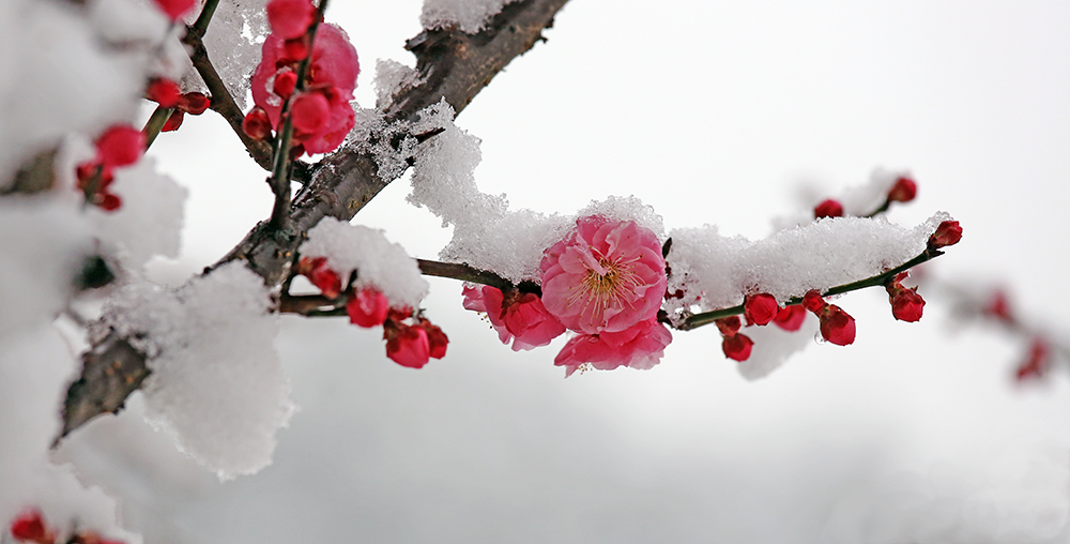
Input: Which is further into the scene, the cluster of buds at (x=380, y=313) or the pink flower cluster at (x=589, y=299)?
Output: That's the pink flower cluster.
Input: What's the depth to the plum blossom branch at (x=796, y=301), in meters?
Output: 0.184 meters.
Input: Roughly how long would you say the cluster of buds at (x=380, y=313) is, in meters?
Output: Best guess, 0.029 meters.
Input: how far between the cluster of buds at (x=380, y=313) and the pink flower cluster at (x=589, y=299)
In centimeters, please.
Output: Approximately 5.6 centimeters.
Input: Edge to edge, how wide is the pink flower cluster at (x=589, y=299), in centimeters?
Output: 4.3 centimeters or so.
